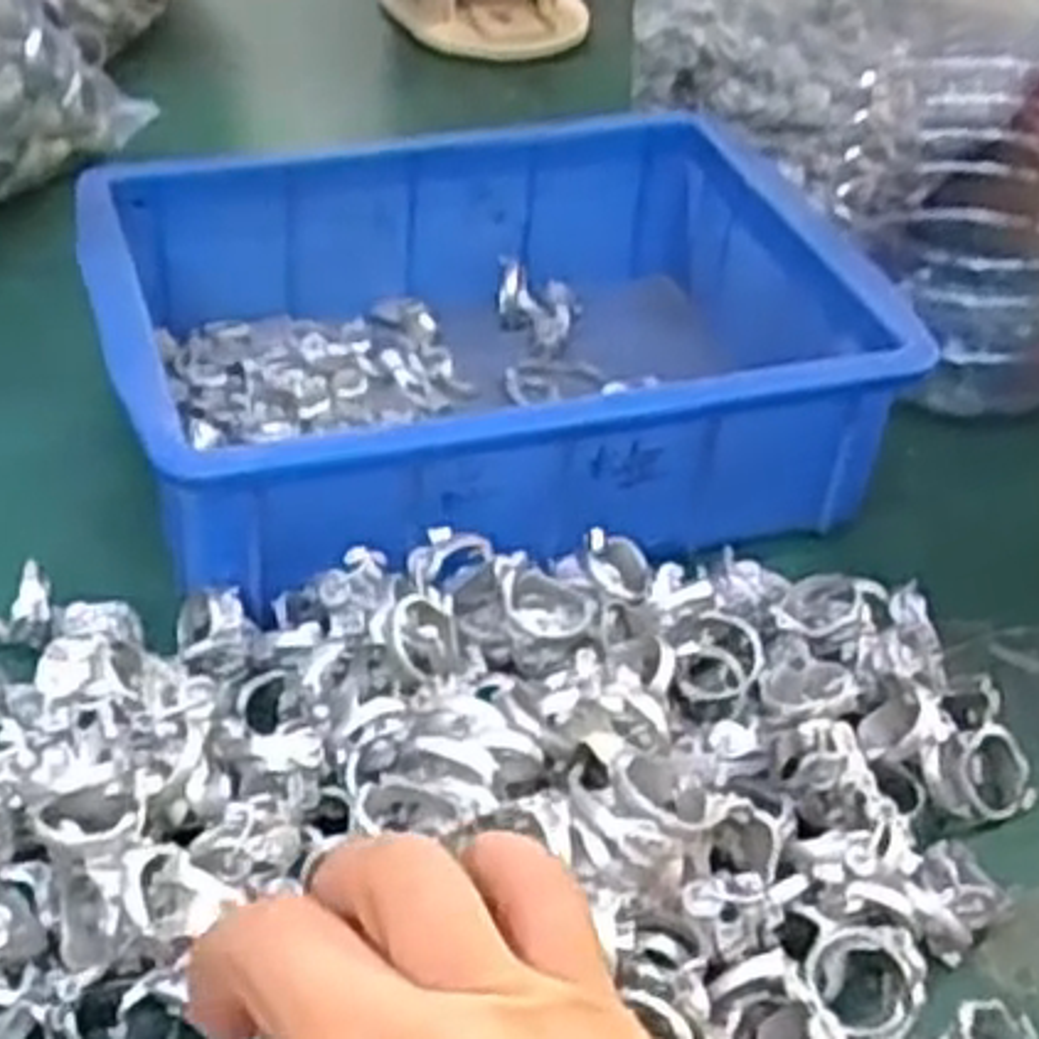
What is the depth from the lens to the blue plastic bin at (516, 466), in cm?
52.2
